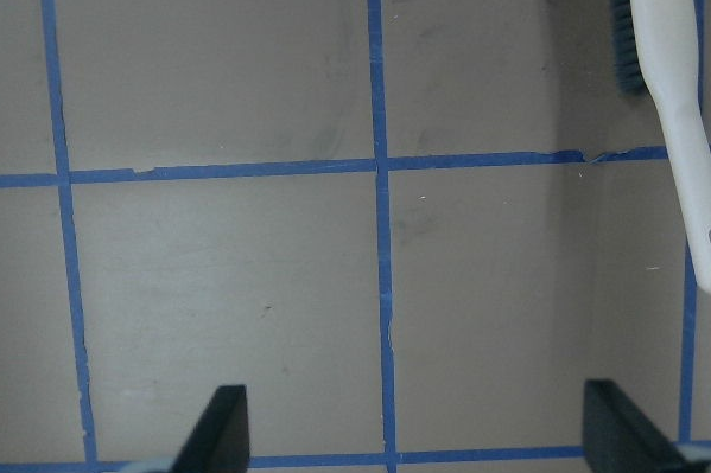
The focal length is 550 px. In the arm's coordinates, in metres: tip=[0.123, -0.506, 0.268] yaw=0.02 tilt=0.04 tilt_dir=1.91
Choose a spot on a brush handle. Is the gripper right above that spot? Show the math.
Brush handle: at (703, 206)
Spot straight below the gripper: (393, 253)
Offset right in the image ≈ 0.193 m
Offset up in the image ≈ 0.039 m
Image right, in the arm's axes = (cos(yaw), sin(yaw)) = (cos(0.02), sin(0.02)) = (1.000, 0.020)
Image up, in the arm's axes = (-sin(yaw), cos(yaw)) = (-0.020, 1.000)
Move = offset right × image right + offset up × image up = 0.193 × (1.000, 0.020) + 0.039 × (-0.020, 1.000) = (0.192, 0.043) m
New position = tip + move = (0.123, -0.506) + (0.192, 0.043) = (0.315, -0.463) m
Distance to move = √(0.192² + 0.043²) = 0.197 m
Lined up (within 0.02 m)? 0.197 ≥ 0.02, so no
